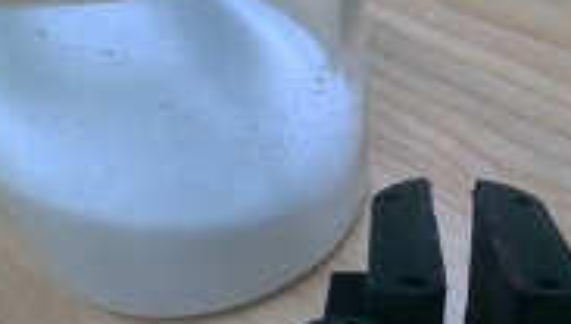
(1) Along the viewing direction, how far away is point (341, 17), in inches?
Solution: 4.4 inches
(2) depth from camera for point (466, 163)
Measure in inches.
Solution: 6.3 inches
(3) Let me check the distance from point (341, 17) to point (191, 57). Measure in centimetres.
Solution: 2.8 centimetres
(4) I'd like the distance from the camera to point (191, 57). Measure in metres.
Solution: 0.096 metres
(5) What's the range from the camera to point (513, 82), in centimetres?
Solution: 17.8 centimetres
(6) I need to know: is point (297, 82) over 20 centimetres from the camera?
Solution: no
